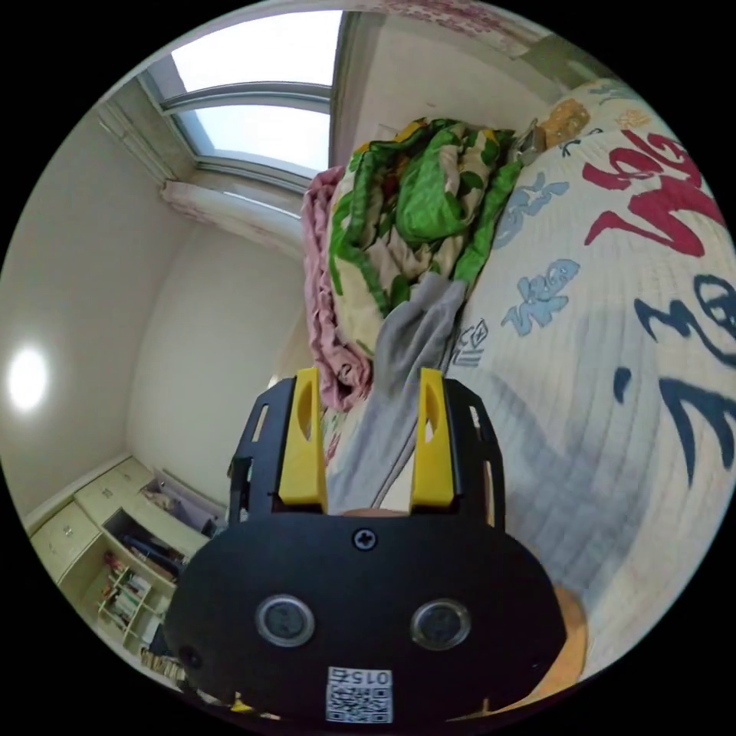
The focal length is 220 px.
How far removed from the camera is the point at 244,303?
198.8 cm

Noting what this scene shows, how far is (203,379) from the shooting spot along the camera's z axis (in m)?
2.036

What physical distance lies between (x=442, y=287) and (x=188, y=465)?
333.3 centimetres

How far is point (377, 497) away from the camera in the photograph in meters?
0.299

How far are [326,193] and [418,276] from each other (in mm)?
541

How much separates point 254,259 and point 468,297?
2.346 metres

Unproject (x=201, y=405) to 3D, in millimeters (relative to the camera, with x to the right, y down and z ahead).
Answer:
(-1946, 350, 2071)

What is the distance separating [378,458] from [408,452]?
0.088 m

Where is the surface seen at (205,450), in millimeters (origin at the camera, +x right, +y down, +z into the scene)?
(-2028, 934, 2147)

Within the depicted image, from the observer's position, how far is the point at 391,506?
257mm

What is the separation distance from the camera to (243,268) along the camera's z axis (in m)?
1.902

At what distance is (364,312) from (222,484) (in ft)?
9.929

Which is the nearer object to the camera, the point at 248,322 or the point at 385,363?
the point at 385,363

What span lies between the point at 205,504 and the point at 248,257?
314.9 cm

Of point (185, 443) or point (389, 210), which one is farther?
point (185, 443)

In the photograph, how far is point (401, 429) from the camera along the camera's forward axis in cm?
33.6

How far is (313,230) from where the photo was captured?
0.642 m

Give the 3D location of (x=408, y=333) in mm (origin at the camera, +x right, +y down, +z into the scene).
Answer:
(67, -70, 355)

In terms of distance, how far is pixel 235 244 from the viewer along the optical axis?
182.0 cm

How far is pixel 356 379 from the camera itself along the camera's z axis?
66.5 cm

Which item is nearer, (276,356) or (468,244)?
(468,244)
